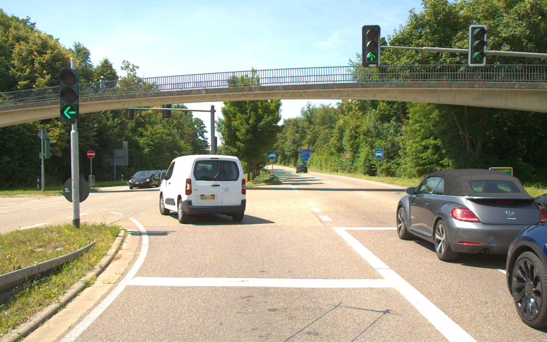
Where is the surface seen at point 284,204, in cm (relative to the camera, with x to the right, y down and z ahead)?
(43, 130, 2086)

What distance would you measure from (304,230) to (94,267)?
601cm

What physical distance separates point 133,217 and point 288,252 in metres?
7.95

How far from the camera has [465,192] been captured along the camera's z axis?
855 cm

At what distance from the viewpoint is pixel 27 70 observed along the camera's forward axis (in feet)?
172

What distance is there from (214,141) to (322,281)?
31.1 meters

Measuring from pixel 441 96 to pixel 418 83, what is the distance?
1.72m

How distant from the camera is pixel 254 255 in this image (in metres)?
9.08

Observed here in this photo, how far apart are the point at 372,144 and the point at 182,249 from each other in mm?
50330

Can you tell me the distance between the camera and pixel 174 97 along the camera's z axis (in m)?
35.5

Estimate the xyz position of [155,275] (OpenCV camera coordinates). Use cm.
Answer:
(-165, 139, 729)

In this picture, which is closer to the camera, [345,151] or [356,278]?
[356,278]

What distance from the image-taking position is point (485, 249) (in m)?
7.90

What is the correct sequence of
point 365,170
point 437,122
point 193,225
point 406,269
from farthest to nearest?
point 365,170 → point 437,122 → point 193,225 → point 406,269

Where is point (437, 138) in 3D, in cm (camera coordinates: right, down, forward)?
(1293, -243, 4055)

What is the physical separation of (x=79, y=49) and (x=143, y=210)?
197 feet

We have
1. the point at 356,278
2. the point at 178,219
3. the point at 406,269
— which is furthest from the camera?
the point at 178,219

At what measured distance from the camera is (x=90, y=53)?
234 ft

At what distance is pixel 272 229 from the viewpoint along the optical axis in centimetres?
1288

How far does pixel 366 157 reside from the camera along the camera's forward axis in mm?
61434

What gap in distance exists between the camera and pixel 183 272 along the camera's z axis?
738 centimetres

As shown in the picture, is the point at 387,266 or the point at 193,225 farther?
the point at 193,225
